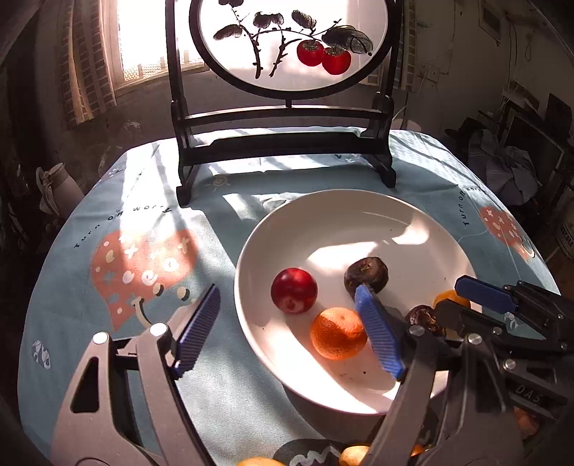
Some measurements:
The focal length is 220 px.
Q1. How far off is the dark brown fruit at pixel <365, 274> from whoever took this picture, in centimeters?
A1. 19.1 cm

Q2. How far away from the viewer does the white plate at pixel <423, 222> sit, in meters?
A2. 0.254 m

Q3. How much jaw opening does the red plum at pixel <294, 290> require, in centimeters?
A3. 3.9 cm

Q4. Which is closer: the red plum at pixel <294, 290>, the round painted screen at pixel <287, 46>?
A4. the red plum

